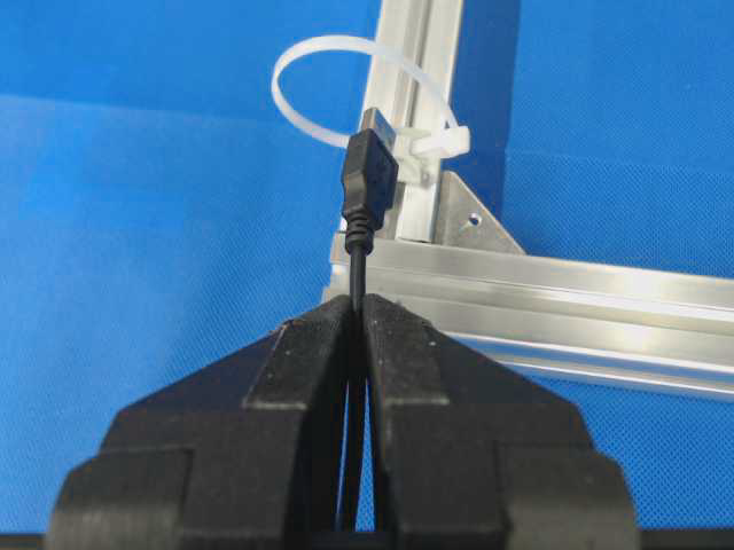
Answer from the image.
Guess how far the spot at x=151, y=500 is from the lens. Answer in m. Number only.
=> 0.068
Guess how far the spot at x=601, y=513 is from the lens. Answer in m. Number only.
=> 0.067
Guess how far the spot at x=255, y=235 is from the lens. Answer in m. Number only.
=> 0.265
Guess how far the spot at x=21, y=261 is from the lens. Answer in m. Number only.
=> 0.265
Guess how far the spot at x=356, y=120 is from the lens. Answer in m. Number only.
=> 0.283
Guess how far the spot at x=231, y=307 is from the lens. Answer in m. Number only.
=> 0.254
